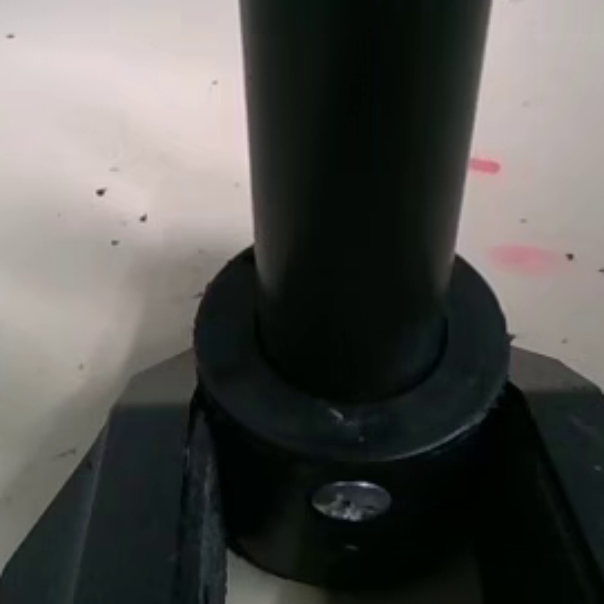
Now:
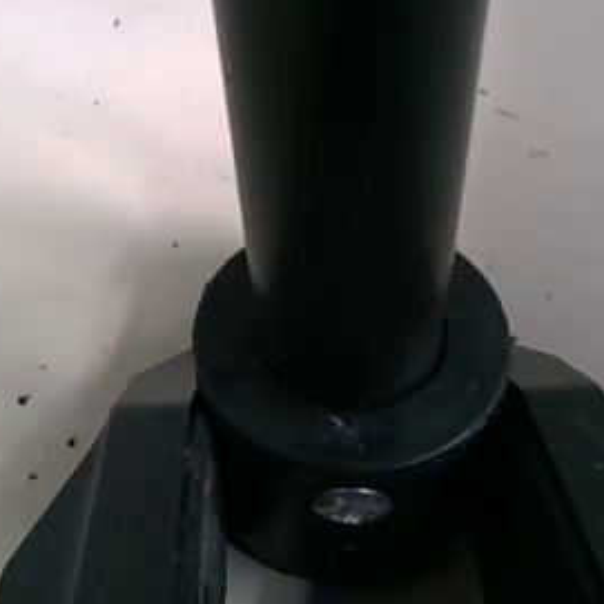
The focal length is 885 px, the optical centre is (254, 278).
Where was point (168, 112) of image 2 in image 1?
out of view
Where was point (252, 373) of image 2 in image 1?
on the gripper
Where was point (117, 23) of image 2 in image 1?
out of view
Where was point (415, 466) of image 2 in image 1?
on the gripper
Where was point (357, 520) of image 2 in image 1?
on the gripper
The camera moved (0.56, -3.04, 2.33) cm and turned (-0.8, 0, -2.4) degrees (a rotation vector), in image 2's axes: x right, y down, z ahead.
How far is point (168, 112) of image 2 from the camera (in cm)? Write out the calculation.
In image 1: out of view, so can't triangulate
Depth by eye ≈ 13.8 cm
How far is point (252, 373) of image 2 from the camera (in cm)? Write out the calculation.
In image 1: it moves with the camera, so can't triangulate
Depth by eye ≈ 7.8 cm
